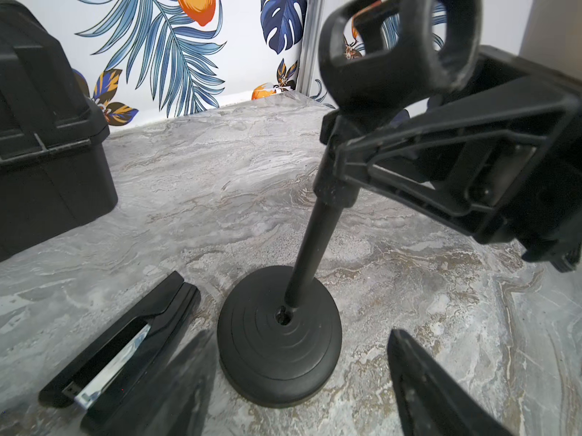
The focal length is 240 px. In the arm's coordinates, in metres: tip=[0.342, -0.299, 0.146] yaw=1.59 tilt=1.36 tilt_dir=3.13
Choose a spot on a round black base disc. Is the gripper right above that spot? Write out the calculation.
Round black base disc: at (279, 346)
Spot straight below the gripper: (273, 429)
Gap right in the picture ≈ -0.002 m
Gap up in the picture ≈ 0.047 m
Picture right, in the arm's axes = (cos(yaw), sin(yaw)) = (cos(1.59), sin(1.59)) = (-0.019, 1.000)
Picture up, in the arm's axes = (-sin(yaw), cos(yaw)) = (-1.000, -0.019)
Move = gap right × picture right + gap up × picture up = -0.002 × (-0.019, 1.000) + 0.047 × (-1.000, -0.019) = (-0.047, -0.003) m
New position = tip + move = (0.342, -0.299) + (-0.047, -0.003) = (0.295, -0.302) m
Length of the move = √((-0.047)² + (-0.003)²) = 0.047 m
Lined up (within 0.02 m)? 0.047 ≥ 0.02, so no
